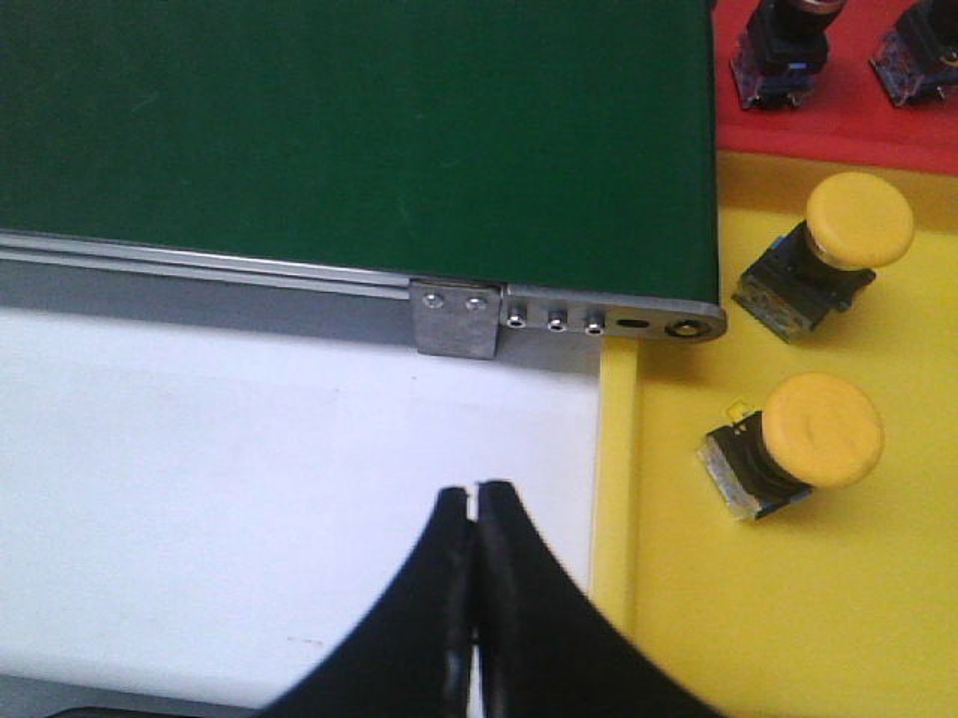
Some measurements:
quick one: x, y, z of the yellow button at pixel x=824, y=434 from the camera in mm? axes x forward, y right, z down.
Answer:
236, 111, 30
